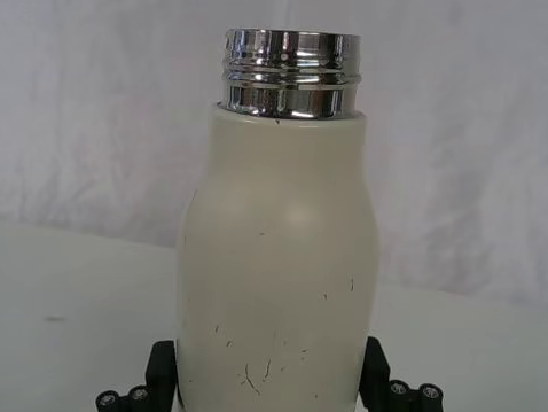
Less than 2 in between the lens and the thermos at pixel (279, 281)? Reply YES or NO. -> NO
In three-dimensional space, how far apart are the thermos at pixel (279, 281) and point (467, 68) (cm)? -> 41.5 cm
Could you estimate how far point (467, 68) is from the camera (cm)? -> 45.5 cm
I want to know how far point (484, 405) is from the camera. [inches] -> 12.3 in
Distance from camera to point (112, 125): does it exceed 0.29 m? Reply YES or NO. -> YES
